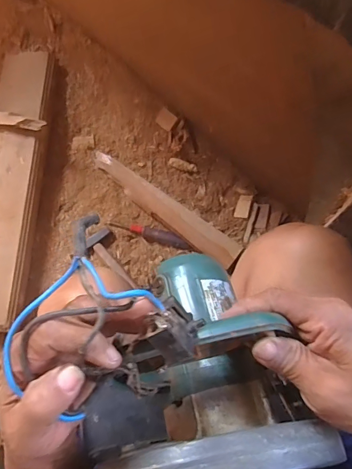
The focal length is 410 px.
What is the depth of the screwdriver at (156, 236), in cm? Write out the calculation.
Edges: (107, 225), (188, 243)
True span across the view ≈ 16.7 cm
Apparent span = √((188 − 107)² + (243 − 225)²) = 83 px
Depth = focal length × true span ÷ apparent span = 410 × 16.7 ÷ 83 = 82.5 cm
